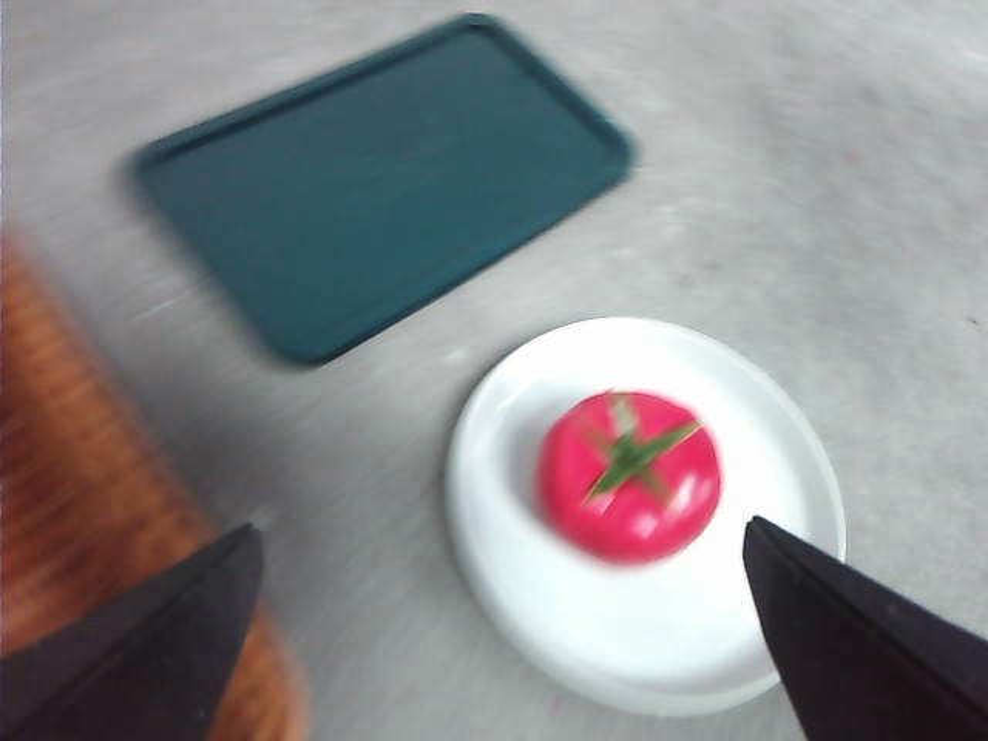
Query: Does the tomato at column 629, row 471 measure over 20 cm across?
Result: No.
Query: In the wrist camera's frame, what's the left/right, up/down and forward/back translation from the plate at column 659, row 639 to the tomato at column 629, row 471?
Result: 1.8 cm to the left, 7.8 cm up and 2.4 cm back.
